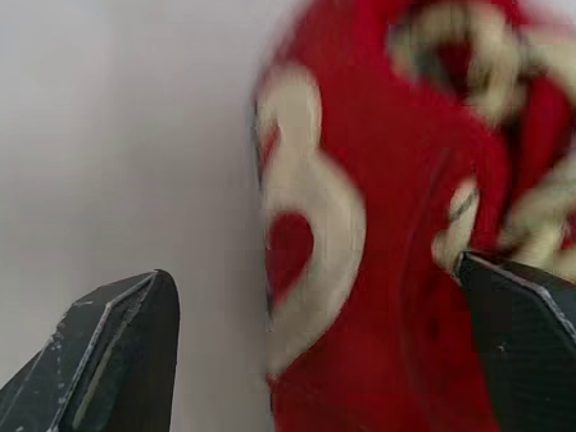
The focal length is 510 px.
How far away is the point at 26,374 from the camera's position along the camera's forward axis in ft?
0.196

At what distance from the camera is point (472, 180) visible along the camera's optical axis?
0.095 meters

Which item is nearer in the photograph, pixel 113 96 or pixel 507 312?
pixel 507 312

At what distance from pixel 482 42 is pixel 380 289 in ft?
0.176

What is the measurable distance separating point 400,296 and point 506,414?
26mm

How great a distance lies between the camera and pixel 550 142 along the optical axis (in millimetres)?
97

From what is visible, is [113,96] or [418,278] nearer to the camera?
[418,278]

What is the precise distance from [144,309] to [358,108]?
0.186 ft

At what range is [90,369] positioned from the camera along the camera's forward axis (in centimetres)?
6.0

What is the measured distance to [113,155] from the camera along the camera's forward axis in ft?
0.424

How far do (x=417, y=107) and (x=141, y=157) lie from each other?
0.230ft

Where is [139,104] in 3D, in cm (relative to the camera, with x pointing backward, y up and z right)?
(-13.3, 2.9, -3.9)

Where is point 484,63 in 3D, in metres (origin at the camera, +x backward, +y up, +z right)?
(-0.104, 0.030, 0.039)

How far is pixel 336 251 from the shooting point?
96 mm

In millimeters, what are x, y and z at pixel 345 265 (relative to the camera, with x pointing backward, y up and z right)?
(-95, -9, 11)

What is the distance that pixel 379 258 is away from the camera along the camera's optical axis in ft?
0.308

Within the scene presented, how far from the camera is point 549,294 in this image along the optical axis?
0.074m

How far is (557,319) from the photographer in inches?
2.69
